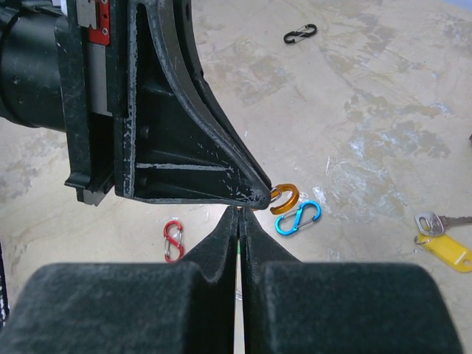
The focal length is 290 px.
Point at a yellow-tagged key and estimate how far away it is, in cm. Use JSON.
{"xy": [445, 247], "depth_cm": 25.8}
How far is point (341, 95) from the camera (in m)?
0.366
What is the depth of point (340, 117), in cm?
35.2
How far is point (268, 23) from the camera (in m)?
0.469
